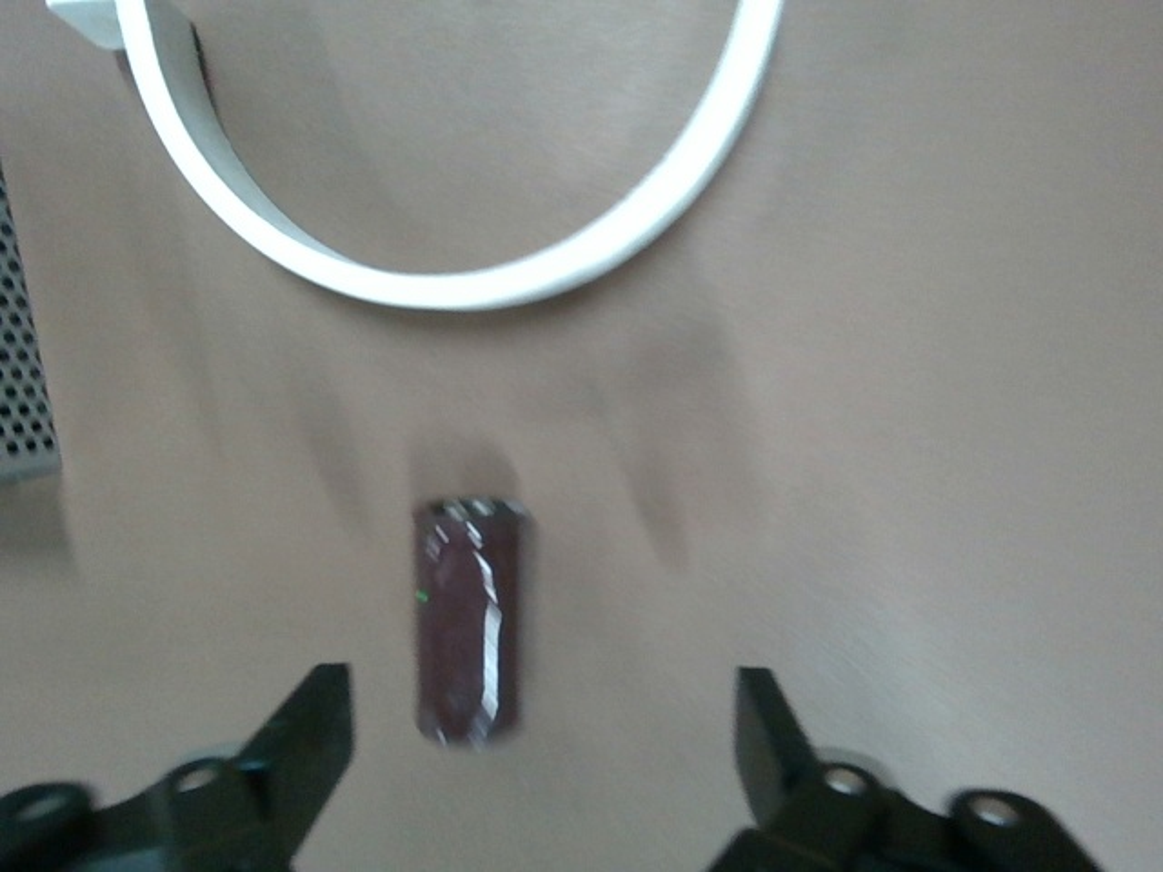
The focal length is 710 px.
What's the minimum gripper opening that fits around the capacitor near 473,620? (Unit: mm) ~27 millimetres
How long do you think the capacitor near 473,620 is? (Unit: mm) ~65 millimetres
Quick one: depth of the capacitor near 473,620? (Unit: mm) ~183 millimetres
